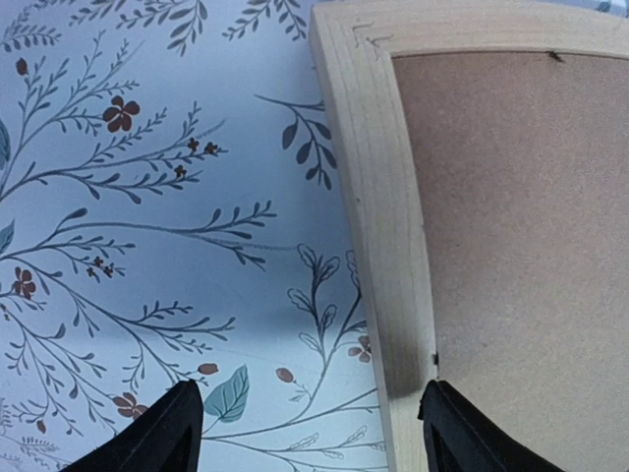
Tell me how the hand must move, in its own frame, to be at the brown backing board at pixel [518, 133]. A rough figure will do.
It's 8 cm right, 7 cm up and 5 cm forward.
